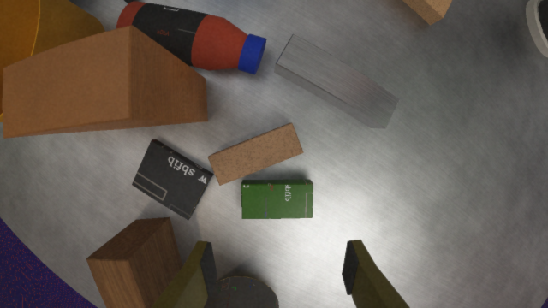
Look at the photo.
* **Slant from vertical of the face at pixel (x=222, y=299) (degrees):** 0
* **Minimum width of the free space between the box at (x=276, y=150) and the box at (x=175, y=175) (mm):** 6
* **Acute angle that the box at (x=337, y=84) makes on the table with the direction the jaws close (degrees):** 29
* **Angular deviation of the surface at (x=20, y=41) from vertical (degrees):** 1
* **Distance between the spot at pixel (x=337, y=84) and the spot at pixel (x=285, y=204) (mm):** 102
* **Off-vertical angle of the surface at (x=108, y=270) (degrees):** 90
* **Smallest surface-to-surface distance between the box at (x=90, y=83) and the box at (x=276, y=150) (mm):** 27
